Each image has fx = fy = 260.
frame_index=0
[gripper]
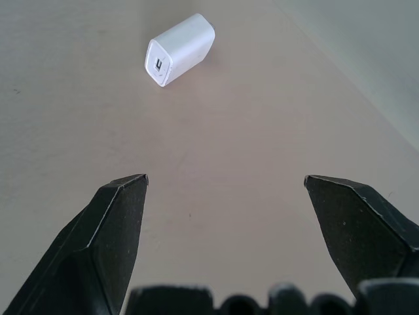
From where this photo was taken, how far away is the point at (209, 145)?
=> 8.0 inches
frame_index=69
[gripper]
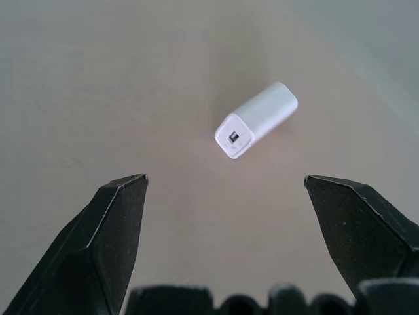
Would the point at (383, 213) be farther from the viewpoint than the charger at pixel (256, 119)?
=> no
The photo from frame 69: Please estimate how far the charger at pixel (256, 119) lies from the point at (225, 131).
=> 0.8 inches
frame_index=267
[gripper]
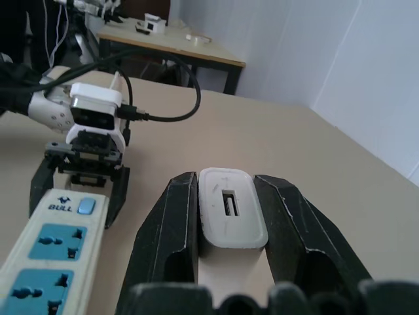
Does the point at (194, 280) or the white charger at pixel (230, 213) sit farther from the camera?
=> the white charger at pixel (230, 213)
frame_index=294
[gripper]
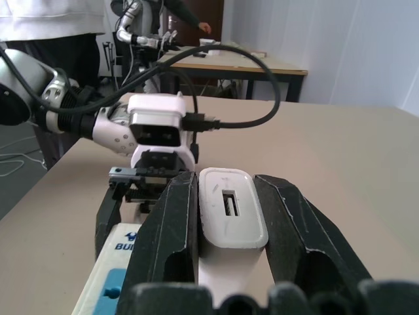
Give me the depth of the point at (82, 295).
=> 5.9 inches
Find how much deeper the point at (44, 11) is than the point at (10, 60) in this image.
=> 23.1 inches
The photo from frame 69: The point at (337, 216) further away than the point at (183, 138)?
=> no
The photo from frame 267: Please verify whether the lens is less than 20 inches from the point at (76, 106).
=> yes
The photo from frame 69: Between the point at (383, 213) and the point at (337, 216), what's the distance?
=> 0.6 inches
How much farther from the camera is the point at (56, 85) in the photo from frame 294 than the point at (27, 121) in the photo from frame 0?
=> 4.5 inches
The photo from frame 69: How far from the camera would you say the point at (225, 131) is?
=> 6.4 inches
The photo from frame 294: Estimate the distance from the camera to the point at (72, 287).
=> 7.6 inches
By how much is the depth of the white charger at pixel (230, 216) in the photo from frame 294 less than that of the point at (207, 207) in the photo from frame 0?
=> 4.1 inches
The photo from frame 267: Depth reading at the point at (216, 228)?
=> 3.1 inches
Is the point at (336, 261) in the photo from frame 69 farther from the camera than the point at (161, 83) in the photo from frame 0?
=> no
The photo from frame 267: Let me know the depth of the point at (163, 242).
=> 2.4 inches
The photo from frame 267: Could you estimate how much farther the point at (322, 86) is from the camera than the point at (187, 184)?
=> 28.3 inches
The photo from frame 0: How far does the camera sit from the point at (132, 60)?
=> 7.8 inches
